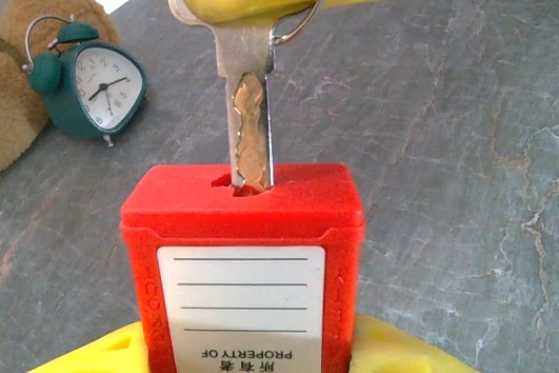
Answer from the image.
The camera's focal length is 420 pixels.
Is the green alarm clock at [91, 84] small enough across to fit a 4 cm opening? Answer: no
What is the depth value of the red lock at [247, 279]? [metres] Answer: It's roughly 0.067 m from the lens.
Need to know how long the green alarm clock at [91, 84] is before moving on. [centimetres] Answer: close to 12.8 cm
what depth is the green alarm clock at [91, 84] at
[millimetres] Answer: Roughly 372 mm from the viewpoint.
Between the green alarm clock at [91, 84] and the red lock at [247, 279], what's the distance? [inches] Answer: 13.9 in
